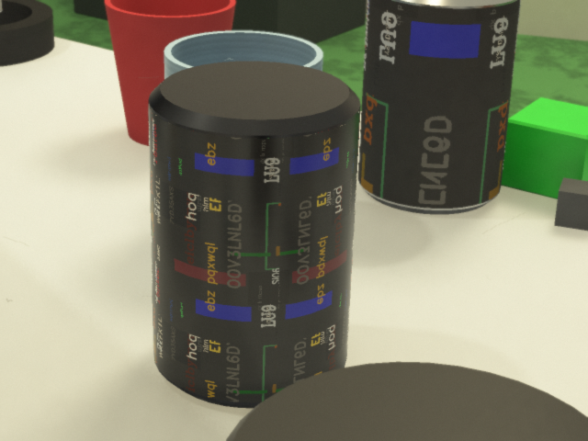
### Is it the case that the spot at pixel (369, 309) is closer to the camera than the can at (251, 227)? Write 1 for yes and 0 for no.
0

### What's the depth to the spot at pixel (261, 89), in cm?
Approx. 42.1 cm

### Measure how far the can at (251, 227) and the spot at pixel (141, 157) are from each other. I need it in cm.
Approx. 26.9 cm

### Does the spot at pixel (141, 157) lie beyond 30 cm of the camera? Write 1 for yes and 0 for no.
1

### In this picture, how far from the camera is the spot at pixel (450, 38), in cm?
Approx. 56.1 cm

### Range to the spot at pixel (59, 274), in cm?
Approx. 53.0 cm

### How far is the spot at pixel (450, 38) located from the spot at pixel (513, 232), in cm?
Approx. 9.9 cm

